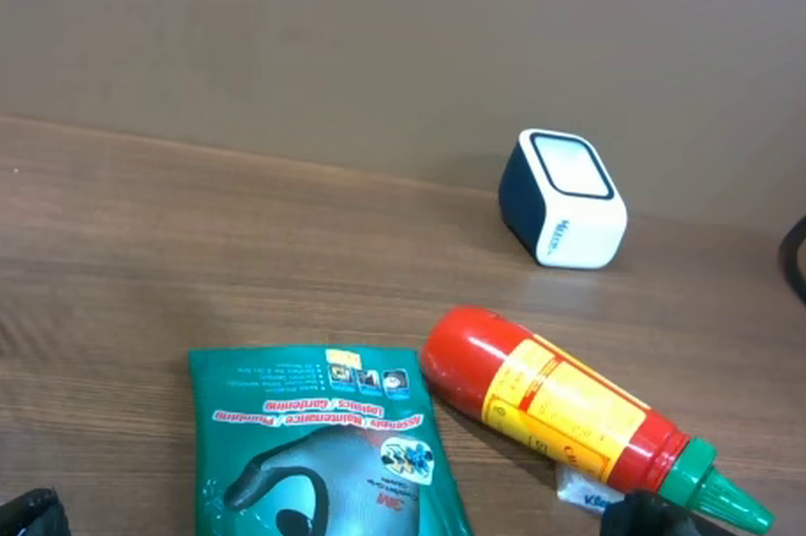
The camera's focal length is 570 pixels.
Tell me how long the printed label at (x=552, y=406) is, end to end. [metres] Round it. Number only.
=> 0.07
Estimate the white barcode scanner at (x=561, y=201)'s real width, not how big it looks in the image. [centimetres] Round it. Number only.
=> 12
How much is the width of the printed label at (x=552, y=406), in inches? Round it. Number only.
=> 2
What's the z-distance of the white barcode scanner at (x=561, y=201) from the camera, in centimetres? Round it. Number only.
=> 51
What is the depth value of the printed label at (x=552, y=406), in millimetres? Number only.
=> 297
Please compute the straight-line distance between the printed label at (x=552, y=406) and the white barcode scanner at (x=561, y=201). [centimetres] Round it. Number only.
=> 27
